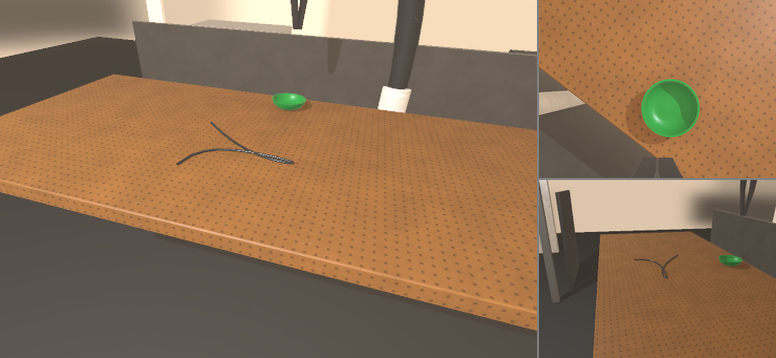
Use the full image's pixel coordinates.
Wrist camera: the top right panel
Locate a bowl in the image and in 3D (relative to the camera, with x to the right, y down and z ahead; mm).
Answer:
(670, 108), at (22, 31, 302)

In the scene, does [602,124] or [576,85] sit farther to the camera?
[602,124]

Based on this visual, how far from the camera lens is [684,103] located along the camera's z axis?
300 millimetres

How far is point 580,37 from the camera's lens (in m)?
0.306

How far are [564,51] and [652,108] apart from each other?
175 mm

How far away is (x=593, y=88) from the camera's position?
1.008 ft

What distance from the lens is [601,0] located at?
0.304m

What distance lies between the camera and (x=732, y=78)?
0.993 feet

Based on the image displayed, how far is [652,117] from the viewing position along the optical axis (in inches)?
11.67

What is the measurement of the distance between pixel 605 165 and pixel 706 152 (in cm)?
29.2

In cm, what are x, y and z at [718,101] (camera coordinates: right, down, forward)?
(10.0, 2.0, 30.4)

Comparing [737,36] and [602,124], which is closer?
[737,36]

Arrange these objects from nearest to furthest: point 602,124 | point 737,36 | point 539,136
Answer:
point 737,36 < point 539,136 < point 602,124

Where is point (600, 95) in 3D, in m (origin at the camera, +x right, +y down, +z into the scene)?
(-0.095, 0.011, 0.307)

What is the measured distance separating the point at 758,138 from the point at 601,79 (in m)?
0.278

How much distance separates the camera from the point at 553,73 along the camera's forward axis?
1.010 ft

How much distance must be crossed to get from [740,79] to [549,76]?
743mm

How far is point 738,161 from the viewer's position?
0.306 metres
